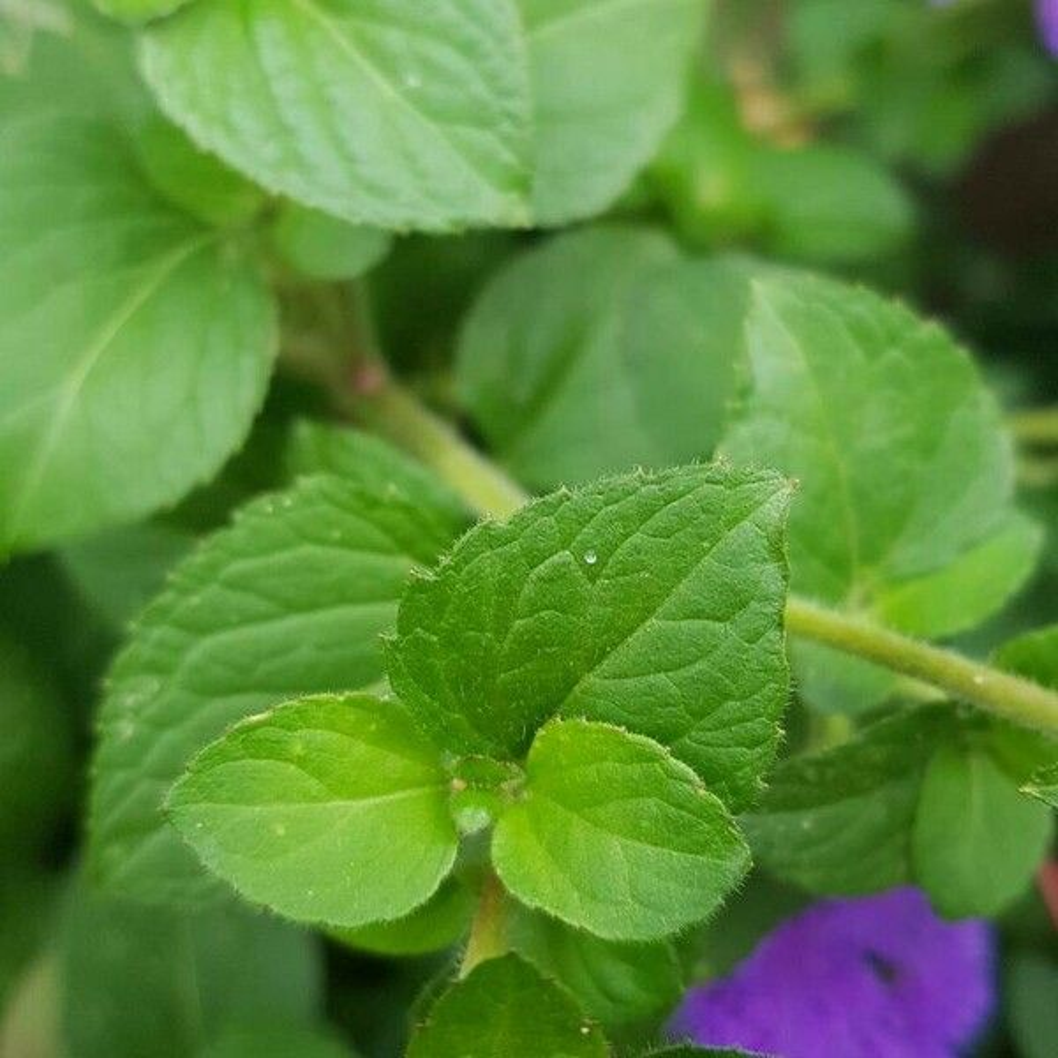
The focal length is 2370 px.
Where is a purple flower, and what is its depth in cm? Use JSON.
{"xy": [854, 984], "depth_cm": 21.1}
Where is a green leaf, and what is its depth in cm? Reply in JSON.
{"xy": [879, 457], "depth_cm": 19.8}
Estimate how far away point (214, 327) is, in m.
0.209
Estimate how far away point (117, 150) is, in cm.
21.2
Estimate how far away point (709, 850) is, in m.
0.160
